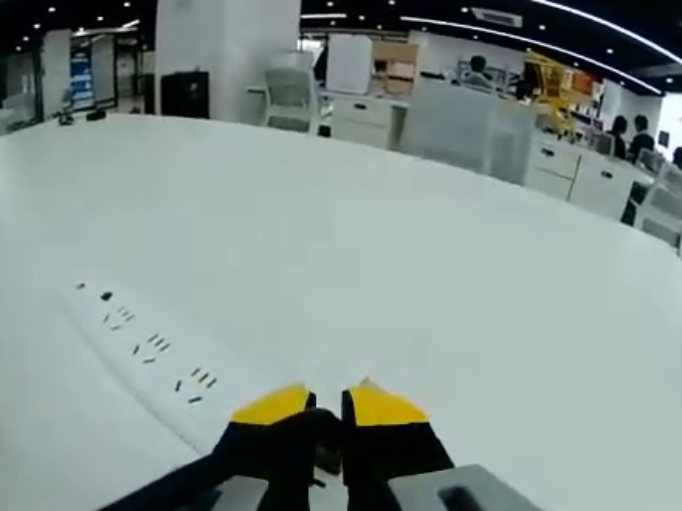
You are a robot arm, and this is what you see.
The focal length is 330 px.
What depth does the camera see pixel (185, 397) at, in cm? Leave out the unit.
15.8
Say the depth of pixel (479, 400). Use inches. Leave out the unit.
6.9
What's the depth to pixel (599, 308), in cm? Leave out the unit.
25.7
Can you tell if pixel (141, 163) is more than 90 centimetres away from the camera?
Nope
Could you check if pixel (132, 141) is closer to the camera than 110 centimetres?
Yep
